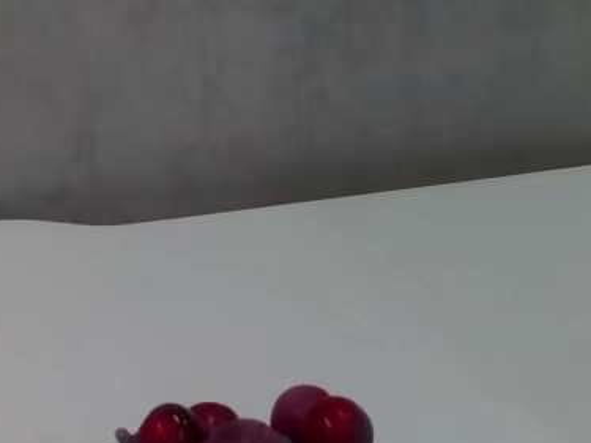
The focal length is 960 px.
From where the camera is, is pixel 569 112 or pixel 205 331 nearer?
pixel 205 331

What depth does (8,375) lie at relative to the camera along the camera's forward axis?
1.041ft

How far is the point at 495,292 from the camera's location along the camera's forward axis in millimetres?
394

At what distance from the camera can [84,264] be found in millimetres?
399

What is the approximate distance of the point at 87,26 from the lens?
0.422 m

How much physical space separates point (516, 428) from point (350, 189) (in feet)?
0.785

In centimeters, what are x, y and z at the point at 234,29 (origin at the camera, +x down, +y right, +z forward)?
(-9.1, -2.9, 45.4)

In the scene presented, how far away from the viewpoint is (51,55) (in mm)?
420

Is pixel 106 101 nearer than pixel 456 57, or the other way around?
pixel 106 101

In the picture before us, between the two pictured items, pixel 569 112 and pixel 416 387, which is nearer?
pixel 416 387

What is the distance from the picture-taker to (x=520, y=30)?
53.5cm

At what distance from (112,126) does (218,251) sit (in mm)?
84

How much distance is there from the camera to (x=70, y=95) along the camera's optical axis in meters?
0.432

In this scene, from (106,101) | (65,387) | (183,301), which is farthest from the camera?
(106,101)

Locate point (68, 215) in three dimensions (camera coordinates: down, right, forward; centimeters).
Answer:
(-0.3, -10.9, 45.8)

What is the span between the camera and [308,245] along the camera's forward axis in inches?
16.83

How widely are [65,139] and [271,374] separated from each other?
175 mm

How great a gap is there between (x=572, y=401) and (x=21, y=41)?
26.6 centimetres

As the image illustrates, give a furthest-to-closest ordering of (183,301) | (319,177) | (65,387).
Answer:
(319,177), (183,301), (65,387)

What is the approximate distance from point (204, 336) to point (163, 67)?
15.4 centimetres

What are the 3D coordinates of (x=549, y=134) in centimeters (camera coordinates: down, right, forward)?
(-5.1, 15.0, 57.9)

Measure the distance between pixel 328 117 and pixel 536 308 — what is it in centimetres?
16.7

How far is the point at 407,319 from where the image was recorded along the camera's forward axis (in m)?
0.368
